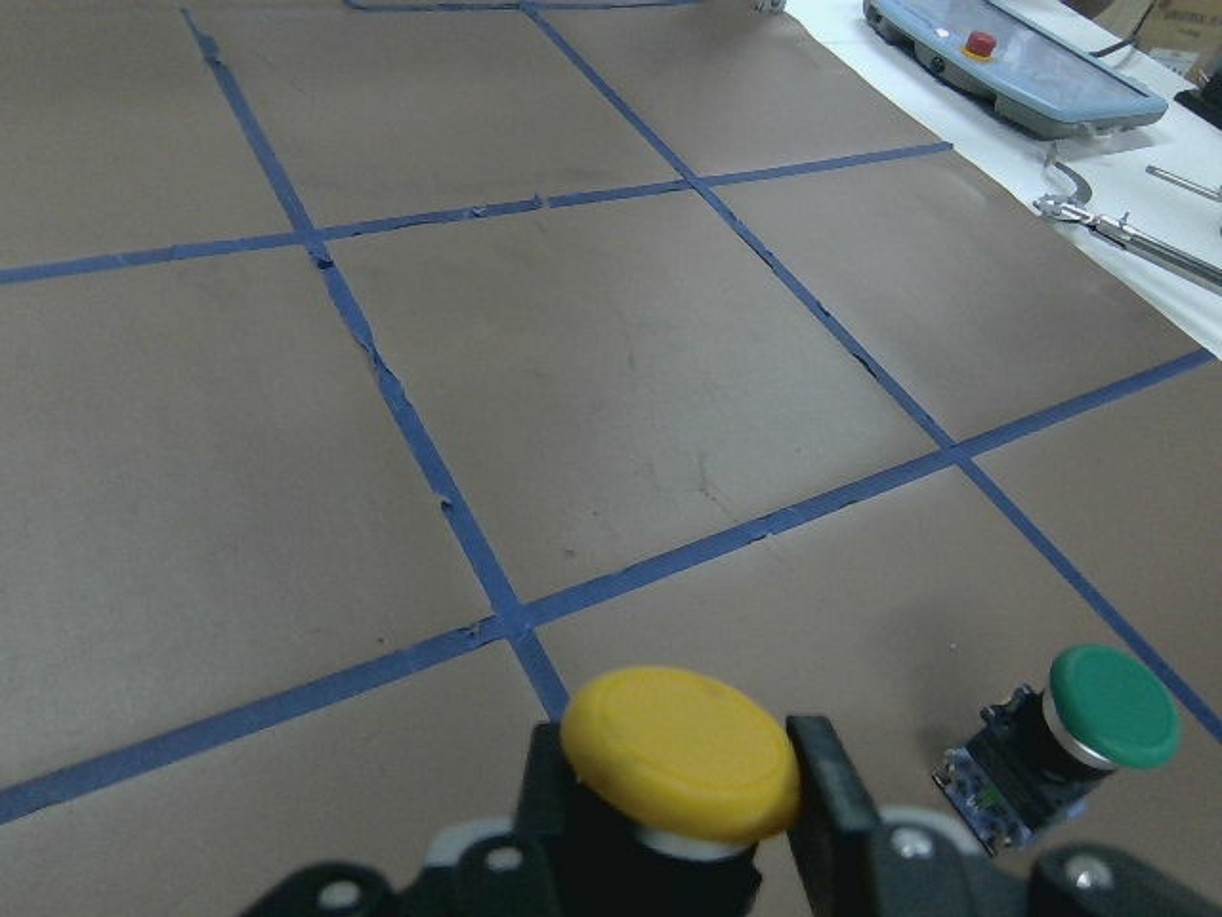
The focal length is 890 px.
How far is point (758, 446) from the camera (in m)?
0.412
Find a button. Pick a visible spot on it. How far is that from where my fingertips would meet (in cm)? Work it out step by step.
Where the fingertips would meet: at (680, 778), depth ≈ 16.0 cm
Button: at (676, 749), depth ≈ 13.7 cm
Ahead = object depth - fingertip depth = 13.7 - 16.0 = -2.3 cm
Right of the fingertips ≈ -0.2 cm
Down from the fingertips ≈ -1.3 cm
Distance = √(ahead² + right² + down²) = √((-2.3)² + (-0.2)² + (-1.3)²) = 2.6 cm
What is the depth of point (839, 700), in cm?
33.0
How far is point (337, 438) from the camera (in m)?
0.364
